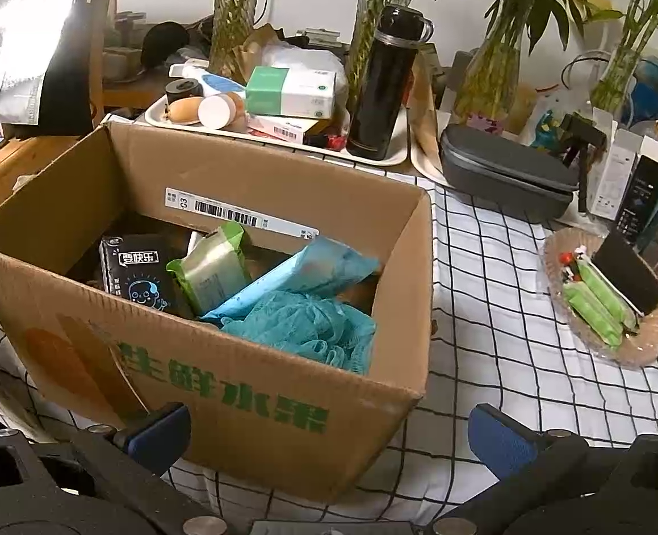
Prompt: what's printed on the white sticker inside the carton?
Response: a barcode and some small text

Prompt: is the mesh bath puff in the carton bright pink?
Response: no, the mesh puff is teal.

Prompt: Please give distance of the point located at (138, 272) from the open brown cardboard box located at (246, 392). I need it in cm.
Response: 14.2

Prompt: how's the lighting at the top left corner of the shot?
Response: very bright, partly washed out

